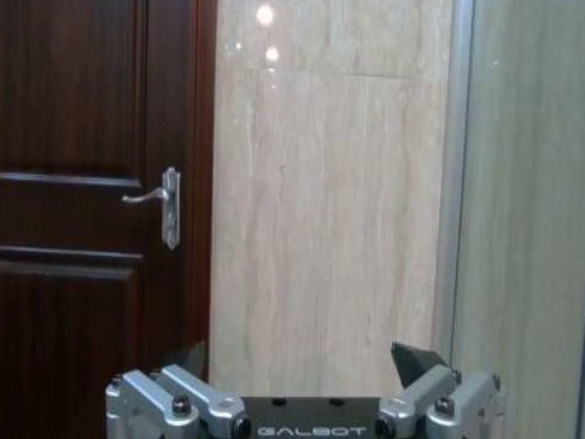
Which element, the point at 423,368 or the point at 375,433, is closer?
the point at 375,433

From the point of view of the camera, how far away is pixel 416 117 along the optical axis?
87.7cm

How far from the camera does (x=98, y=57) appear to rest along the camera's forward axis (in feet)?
3.04

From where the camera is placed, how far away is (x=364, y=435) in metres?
0.13

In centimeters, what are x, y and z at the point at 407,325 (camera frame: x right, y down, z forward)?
(26.3, 18.1, 90.3)

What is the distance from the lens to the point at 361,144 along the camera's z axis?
87.3cm

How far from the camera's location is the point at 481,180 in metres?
0.84

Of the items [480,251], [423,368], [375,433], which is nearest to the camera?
[375,433]

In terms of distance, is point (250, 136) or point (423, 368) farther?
point (250, 136)

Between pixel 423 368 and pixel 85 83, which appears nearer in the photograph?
pixel 423 368

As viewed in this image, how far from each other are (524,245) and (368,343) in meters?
0.37

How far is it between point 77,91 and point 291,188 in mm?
553

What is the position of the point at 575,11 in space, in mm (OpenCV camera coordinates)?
(394, -217, 555)

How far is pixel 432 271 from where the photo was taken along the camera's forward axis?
35.43 inches

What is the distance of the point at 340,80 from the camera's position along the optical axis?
86.2 centimetres

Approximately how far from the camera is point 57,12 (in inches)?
36.15

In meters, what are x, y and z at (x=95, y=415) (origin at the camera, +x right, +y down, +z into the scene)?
(-0.503, 0.376, 0.974)

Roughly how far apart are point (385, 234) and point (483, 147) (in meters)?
0.24

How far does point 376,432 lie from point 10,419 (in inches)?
46.26

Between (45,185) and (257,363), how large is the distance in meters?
0.61

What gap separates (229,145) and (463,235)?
1.752 feet

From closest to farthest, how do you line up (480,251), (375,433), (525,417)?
(375,433) → (525,417) → (480,251)

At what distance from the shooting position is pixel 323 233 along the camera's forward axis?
879mm
